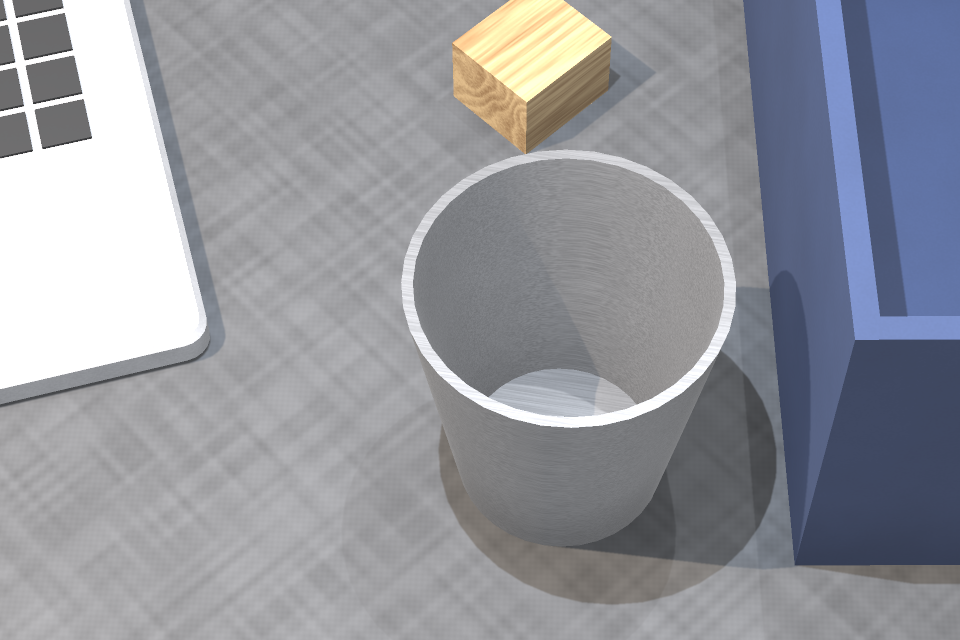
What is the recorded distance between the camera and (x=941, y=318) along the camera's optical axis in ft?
1.615

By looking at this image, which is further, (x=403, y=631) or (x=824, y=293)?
(x=403, y=631)

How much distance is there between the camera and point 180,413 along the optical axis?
2.030ft

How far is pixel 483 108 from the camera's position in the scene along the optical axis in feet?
2.208

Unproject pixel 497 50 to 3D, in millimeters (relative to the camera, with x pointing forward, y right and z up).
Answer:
(659, 6, 86)

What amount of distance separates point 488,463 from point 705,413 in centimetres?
9.3

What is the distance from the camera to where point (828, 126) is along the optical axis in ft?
1.728

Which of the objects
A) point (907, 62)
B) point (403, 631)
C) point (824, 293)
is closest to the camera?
point (824, 293)

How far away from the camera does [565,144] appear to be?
0.673 m

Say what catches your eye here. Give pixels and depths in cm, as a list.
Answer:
- block (531, 68): 65.5 cm

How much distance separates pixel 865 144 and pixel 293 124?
0.609ft

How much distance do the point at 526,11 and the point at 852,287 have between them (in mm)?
208

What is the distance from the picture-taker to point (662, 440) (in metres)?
0.542

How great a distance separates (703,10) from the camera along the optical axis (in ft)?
2.307

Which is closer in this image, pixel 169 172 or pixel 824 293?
pixel 824 293

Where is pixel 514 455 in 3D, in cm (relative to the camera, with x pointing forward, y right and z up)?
(53.5, 0.9, -3.5)

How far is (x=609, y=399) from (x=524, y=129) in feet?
0.323

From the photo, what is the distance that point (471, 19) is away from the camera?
27.63 inches
